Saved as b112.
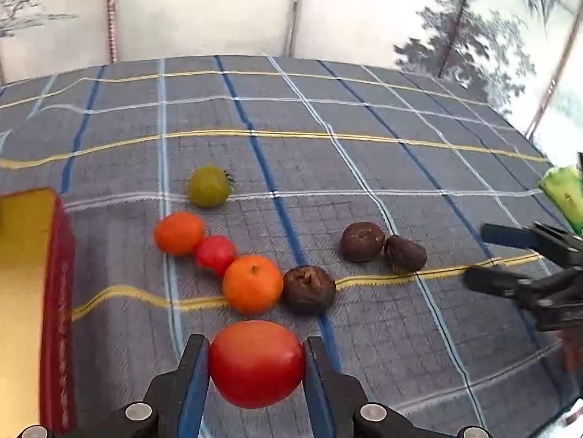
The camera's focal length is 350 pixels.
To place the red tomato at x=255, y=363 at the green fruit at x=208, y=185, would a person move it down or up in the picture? Up
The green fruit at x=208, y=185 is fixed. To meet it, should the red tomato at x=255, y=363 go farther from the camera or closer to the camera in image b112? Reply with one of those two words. Farther
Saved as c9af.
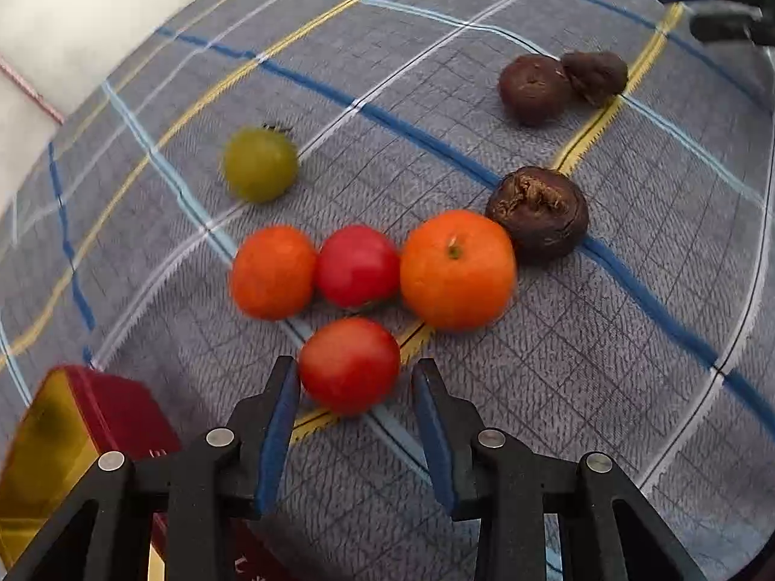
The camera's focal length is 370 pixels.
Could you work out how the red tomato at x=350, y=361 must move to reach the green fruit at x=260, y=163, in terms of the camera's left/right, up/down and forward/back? Left: 4.1 cm / up: 7.5 cm / forward: 4.8 cm
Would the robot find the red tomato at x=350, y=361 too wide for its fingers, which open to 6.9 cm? No
